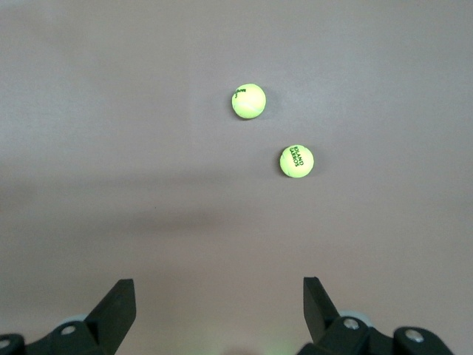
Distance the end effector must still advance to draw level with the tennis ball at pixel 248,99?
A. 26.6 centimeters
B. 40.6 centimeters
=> B
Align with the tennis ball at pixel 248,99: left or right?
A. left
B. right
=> B
